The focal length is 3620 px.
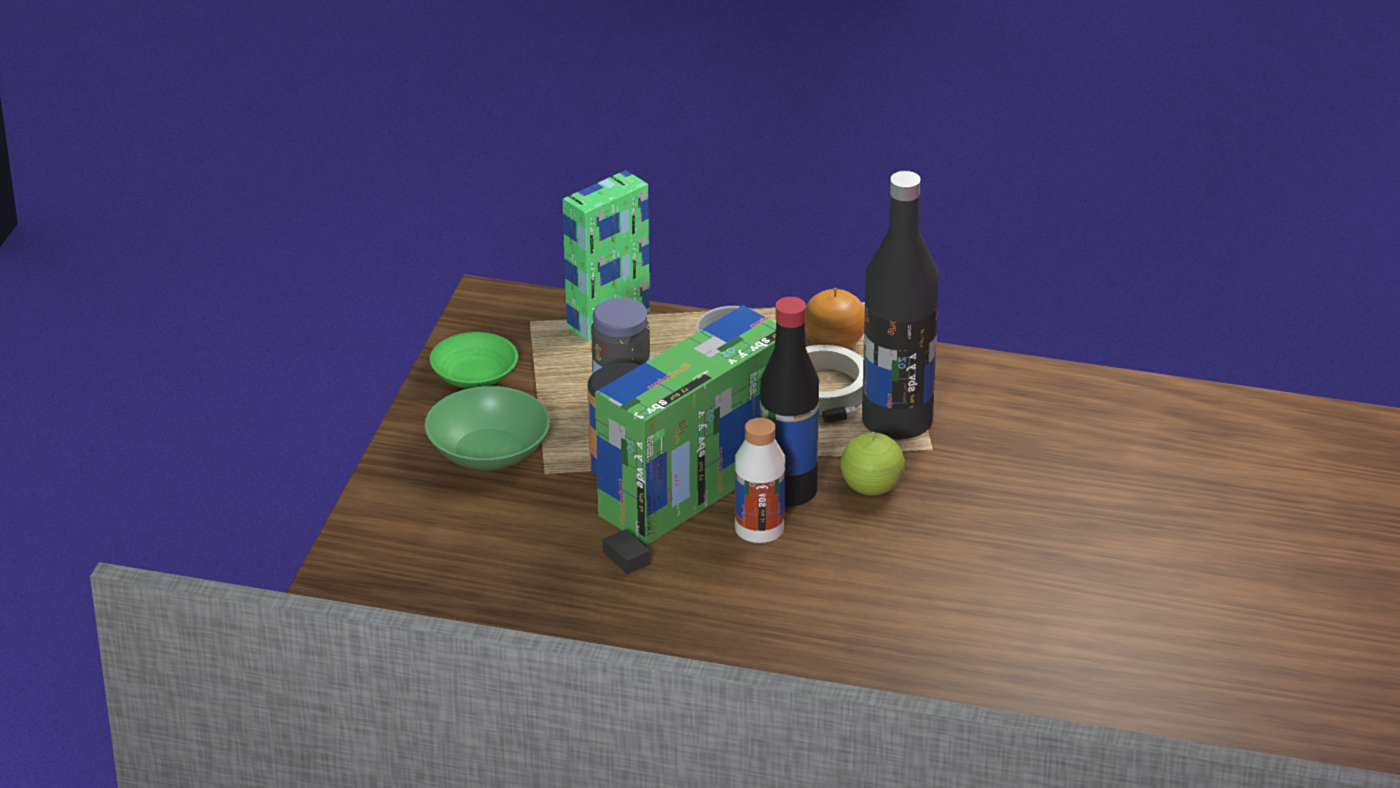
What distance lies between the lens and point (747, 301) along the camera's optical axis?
5693 mm

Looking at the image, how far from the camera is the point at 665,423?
3.612 m

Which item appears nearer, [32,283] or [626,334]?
[626,334]

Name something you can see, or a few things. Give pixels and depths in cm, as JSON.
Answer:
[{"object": "bottle", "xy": [900, 322], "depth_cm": 373.3}, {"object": "bowl", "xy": [487, 427], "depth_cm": 383.6}]

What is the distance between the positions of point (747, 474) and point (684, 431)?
77 millimetres

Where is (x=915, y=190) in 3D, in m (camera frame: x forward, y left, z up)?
(3.670, -0.219, 0.206)

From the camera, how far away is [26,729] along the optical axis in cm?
487.4

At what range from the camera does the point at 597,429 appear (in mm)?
3650

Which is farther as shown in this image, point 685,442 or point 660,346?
point 660,346

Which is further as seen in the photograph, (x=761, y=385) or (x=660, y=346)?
(x=660, y=346)

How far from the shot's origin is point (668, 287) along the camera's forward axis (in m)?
5.726

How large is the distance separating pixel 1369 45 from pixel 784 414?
9.660ft

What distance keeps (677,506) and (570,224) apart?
38.5 cm

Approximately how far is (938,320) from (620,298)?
1899 mm

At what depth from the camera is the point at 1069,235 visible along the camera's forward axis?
5.842 meters

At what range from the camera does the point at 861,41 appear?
634.6 cm

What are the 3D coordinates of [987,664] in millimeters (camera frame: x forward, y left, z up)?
(3525, -280, -263)

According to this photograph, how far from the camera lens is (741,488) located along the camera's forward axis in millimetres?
3652
